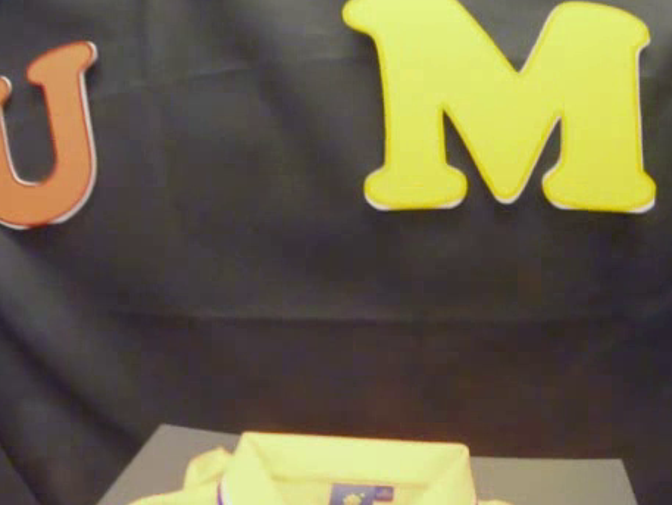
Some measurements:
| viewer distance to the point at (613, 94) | 47.0 centimeters |
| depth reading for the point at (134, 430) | 71.3 centimeters |
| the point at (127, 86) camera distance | 56.1 centimeters |
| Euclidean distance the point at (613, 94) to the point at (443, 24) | 22.0 centimeters |
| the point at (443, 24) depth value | 47.8 centimeters |
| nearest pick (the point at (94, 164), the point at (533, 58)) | the point at (533, 58) |
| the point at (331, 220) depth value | 58.5 centimeters |
